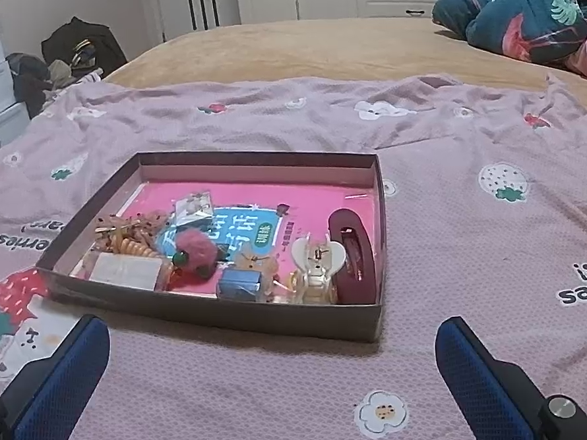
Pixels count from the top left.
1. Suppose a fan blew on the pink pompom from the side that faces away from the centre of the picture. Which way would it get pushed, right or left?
right
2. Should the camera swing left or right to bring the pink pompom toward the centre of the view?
left
